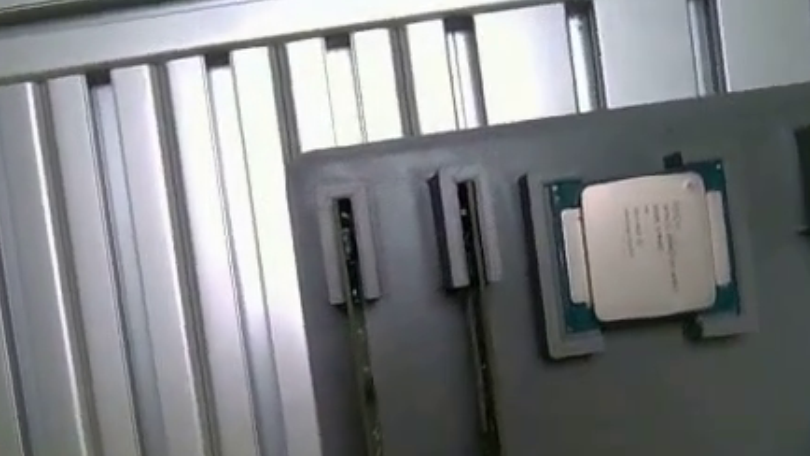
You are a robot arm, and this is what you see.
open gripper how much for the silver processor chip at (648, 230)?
39 mm
